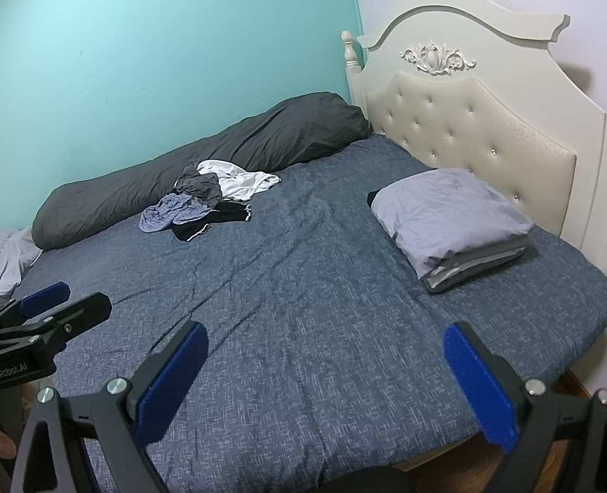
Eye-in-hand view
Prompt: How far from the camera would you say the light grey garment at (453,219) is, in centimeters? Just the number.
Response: 51.9

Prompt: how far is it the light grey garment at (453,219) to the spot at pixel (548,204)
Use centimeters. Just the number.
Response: 29.3

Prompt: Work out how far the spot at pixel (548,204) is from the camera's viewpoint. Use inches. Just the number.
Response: 20.4

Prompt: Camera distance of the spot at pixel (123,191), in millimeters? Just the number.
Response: 1168

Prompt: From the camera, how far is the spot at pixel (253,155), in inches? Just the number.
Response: 47.9

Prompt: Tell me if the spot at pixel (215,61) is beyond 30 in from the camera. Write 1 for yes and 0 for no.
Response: 1

